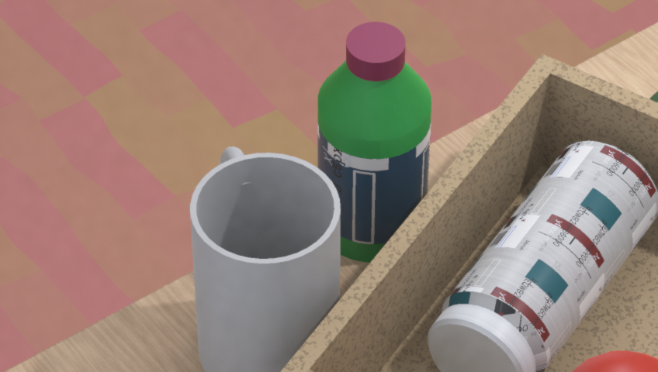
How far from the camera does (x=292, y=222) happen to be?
1259 mm

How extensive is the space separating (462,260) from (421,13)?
1051 mm

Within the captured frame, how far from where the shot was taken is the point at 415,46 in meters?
2.313

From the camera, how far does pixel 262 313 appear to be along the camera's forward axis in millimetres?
1207

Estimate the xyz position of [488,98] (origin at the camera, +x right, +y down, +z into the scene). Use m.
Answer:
(0.146, -0.081, 2.267)

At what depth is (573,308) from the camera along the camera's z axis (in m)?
1.243

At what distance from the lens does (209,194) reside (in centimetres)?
122.5

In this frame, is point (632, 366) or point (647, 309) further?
point (647, 309)

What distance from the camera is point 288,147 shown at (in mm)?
2223

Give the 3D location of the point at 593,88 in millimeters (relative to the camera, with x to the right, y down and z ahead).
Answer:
(140, -51, 1306)

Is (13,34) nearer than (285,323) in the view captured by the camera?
No

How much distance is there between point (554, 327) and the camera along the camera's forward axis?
1230 millimetres

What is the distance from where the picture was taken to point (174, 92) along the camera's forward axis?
227.1cm

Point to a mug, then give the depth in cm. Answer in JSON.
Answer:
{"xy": [262, 293], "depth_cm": 119.5}

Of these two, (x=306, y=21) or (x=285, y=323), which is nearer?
(x=285, y=323)

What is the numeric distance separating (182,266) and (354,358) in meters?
0.911

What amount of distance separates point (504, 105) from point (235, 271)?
19.4 cm

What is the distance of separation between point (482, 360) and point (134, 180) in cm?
100.4
